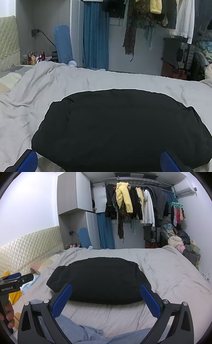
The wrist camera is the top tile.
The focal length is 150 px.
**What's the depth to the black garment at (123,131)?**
31.6 centimetres

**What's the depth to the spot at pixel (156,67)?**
261.7 centimetres

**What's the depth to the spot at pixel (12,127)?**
48.2 centimetres

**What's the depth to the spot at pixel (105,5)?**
180.9 centimetres

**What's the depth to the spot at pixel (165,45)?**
236.2 centimetres

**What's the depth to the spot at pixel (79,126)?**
32.7 centimetres

